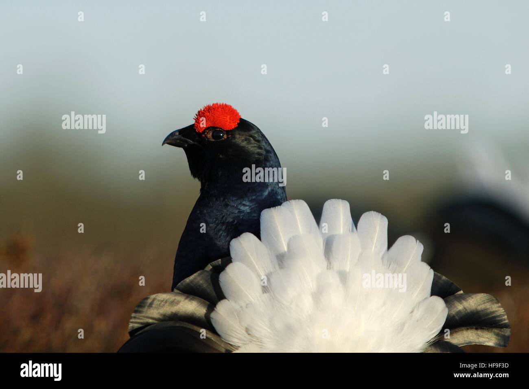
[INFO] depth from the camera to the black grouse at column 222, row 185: 44.6cm
